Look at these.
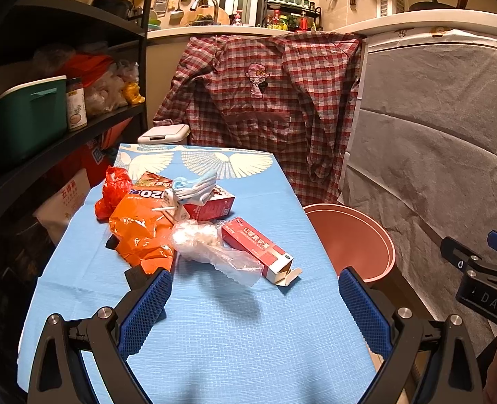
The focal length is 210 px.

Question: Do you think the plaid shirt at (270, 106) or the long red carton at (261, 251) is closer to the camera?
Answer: long red carton

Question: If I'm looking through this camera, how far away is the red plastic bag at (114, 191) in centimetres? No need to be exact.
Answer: 32

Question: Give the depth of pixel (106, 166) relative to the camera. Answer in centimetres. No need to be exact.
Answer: 64

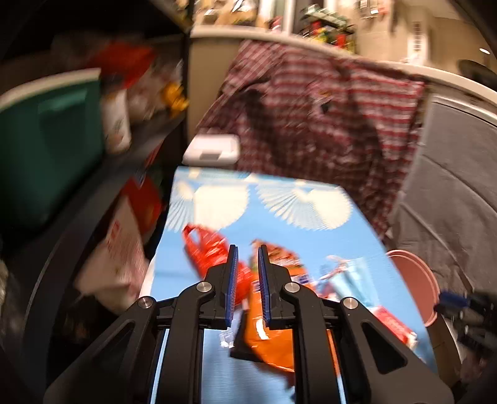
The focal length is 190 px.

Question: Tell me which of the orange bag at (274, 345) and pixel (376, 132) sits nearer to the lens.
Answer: orange bag at (274, 345)

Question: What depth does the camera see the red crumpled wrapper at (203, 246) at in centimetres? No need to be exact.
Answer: 27

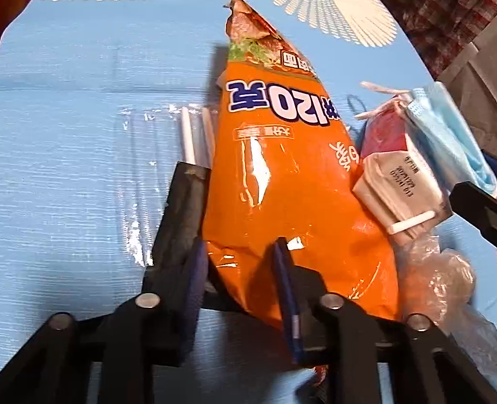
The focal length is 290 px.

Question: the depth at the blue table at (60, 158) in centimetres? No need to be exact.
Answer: 14

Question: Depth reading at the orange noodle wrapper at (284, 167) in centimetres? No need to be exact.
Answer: 13

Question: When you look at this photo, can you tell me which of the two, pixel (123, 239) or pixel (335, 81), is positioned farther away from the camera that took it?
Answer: pixel (335, 81)

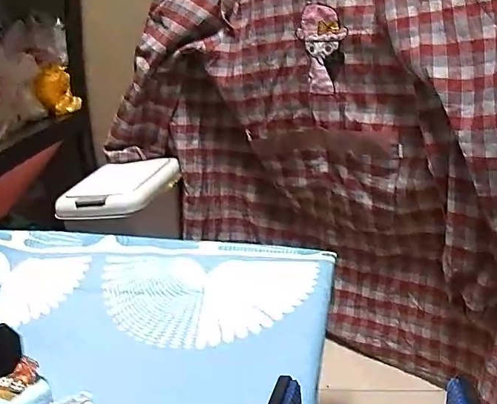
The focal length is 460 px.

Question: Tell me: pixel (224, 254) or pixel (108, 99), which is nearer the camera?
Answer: pixel (224, 254)

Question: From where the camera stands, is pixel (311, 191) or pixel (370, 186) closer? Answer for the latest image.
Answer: pixel (370, 186)

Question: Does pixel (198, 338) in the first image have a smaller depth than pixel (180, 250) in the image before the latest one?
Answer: No

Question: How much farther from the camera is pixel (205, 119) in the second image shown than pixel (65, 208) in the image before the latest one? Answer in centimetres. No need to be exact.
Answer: 59

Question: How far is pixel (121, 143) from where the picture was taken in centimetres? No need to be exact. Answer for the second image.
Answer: 29

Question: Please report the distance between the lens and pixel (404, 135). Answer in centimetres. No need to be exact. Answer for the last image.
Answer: 62

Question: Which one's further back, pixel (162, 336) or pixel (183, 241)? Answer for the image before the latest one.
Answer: pixel (183, 241)

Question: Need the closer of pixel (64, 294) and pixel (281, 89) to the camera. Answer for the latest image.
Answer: pixel (64, 294)

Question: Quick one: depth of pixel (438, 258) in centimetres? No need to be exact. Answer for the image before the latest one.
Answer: 15

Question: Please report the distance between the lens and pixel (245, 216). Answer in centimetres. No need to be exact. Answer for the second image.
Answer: 41

